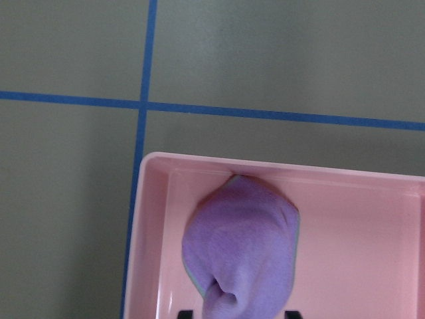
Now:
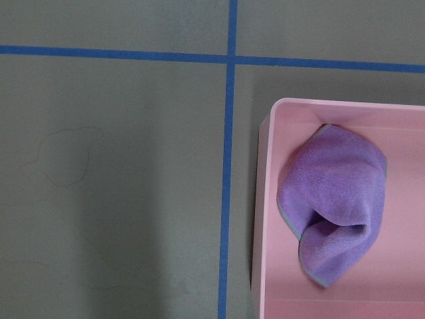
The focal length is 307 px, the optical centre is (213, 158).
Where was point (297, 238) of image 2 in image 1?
[202, 297]
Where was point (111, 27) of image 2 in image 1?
[28, 71]
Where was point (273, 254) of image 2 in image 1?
[175, 312]
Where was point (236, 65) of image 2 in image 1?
[148, 111]
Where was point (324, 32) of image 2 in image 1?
[239, 80]
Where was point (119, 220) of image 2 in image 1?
[18, 264]
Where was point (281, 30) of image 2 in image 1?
[195, 78]
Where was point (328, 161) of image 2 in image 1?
[227, 215]
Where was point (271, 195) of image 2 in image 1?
[176, 247]
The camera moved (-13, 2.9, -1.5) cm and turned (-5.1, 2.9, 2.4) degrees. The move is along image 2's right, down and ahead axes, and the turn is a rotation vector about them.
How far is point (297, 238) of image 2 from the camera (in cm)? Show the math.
Same point in image 1: (202, 297)
Lens distortion: small
Without the rotation = (202, 297) rotated by (5.1, -2.9, -2.4) degrees = (192, 266)
Disparity in x = 192 - 297 = -105 px
Pixels from centre = 192 - 213 = -21 px
Depth = (focal length · move right - pixels from centre · move ahead) / disparity = (307 · (-13) - (-21) · (-1.5)) / (-105) = (-3991 - 31.5) / (-105) = -4022.5 / (-105) = 38.3 cm
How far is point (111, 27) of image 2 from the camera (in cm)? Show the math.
Same point in image 1: (28, 71)
Lens distortion: small
Without the rotation = (28, 71) rotated by (5.1, -2.9, -2.4) degrees = (-4, 46)
Disparity in x = -4 - 111 = -115 px
Pixels from centre = -4 - 213 = -217 px
Depth = (focal length · move right - pixels from centre · move ahead) / disparity = (307 · (-13) - (-217) · (-1.5)) / (-115) = (-3991 - 325.5) / (-115) = -4316.5 / (-115) = 37.5 cm
